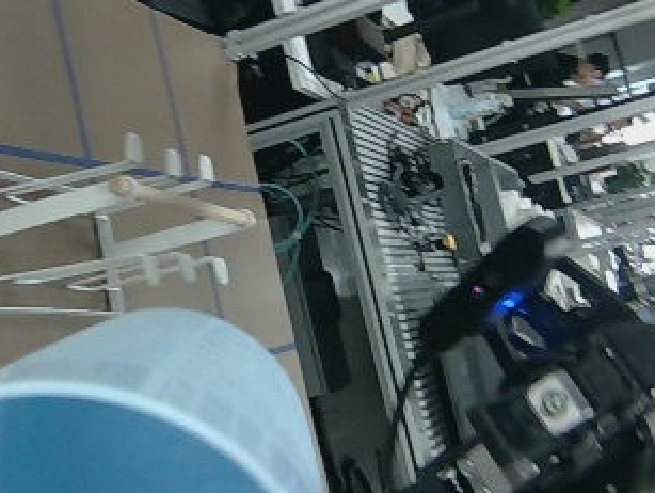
Which is further off, the spot at pixel x=425, y=489 or the spot at pixel x=152, y=430?
Answer: the spot at pixel x=425, y=489
Is it the spot at pixel x=246, y=280 or the spot at pixel x=150, y=289 that's closer to the camera?
Answer: the spot at pixel x=150, y=289
I'd like to know how much farther the spot at pixel x=90, y=101 is than the spot at pixel x=506, y=389 from where the camera is.
Answer: 659 millimeters
In the actual world, the spot at pixel x=150, y=289 is how far from the spot at pixel x=506, y=389?
Answer: 737 millimeters
Report the depth value at the spot at pixel x=199, y=319.
Answer: 199 millimeters
distance the spot at pixel x=90, y=101 and the spot at pixel x=246, y=280
Answer: 390 millimeters
